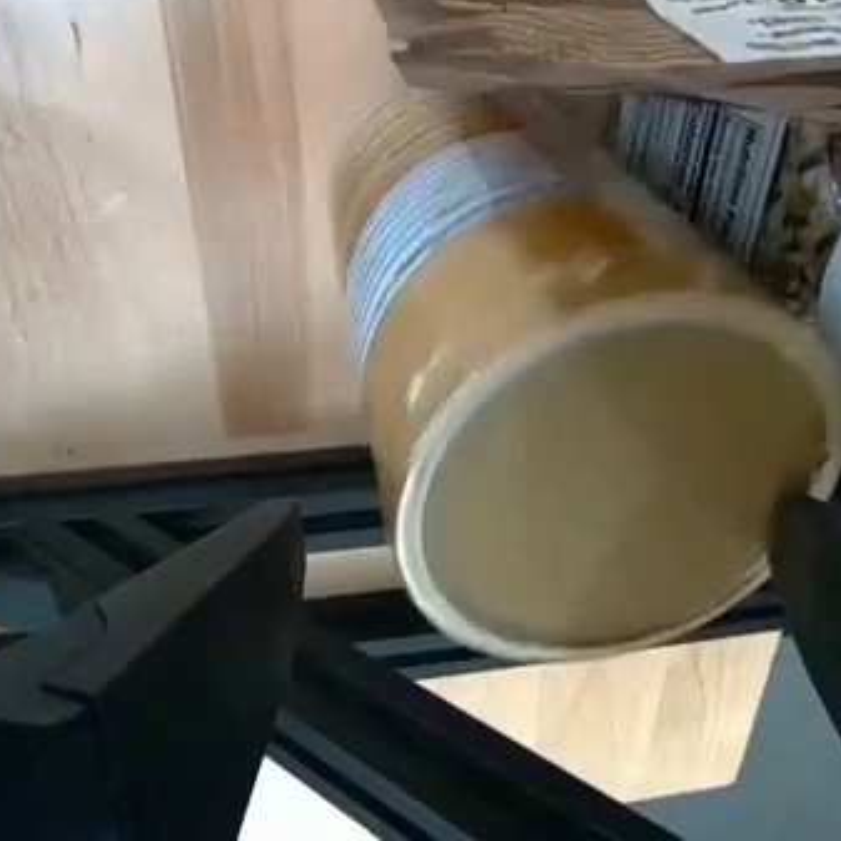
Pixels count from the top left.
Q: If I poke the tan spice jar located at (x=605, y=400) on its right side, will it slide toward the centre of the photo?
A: yes
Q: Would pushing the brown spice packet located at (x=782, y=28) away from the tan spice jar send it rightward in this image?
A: yes
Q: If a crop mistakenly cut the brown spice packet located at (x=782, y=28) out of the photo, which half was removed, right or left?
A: right
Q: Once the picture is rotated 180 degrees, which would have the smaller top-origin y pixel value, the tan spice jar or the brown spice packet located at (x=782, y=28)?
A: the tan spice jar
